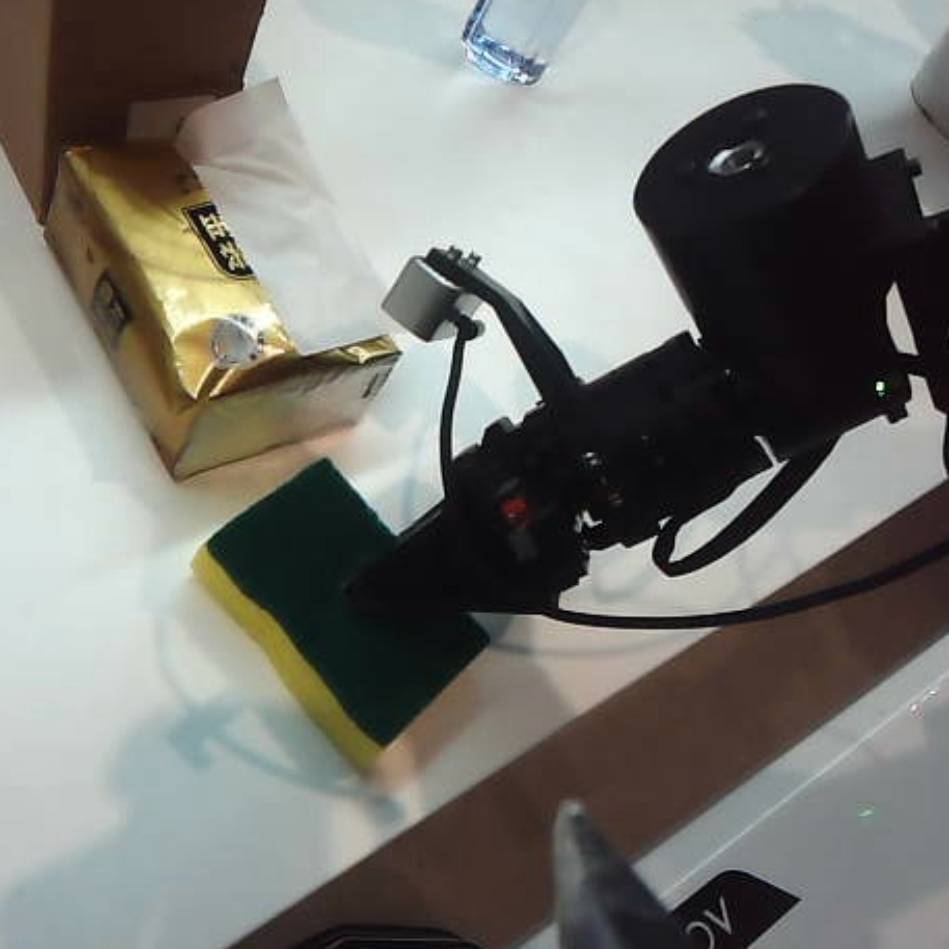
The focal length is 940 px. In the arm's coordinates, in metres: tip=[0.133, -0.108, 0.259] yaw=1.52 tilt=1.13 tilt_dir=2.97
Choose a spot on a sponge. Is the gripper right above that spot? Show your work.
Sponge: pixel (337, 636)
Going straight down, the gripper lands: below the image
Gap right in the image: about 0.069 m
Gap up in the image: about 0.130 m
Image right, in the arm's axes = (cos(yaw), sin(yaw)) = (cos(1.52), sin(1.52)) = (0.051, 0.999)
Image up, in the arm's axes = (-sin(yaw), cos(yaw)) = (-0.999, 0.051)
Move = gap right * image right + gap up * image up = 0.069 * (0.051, 0.999) + 0.130 * (-0.999, 0.051) = (-0.126, 0.076) m
New position = tip + move = (0.133, -0.108) + (-0.126, 0.076) = (0.007, -0.032) m
Distance to move = sqrt((-0.126)^2 + 0.076^2) = 0.147 m
Lined up (within 0.02 m)? 0.147 >= 0.02, so no
